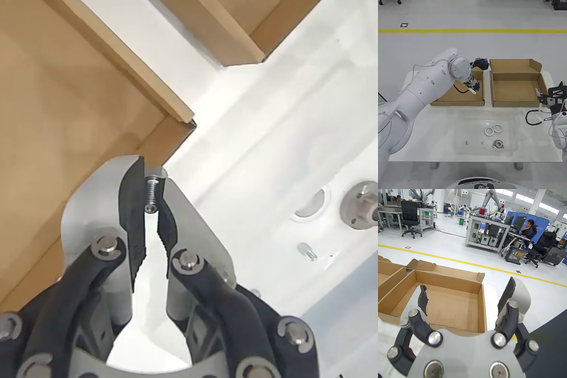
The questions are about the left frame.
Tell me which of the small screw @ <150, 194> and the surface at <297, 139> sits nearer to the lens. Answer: the small screw @ <150, 194>
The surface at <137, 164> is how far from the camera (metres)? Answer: 0.125 m
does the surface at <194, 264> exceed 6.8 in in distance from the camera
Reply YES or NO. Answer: NO
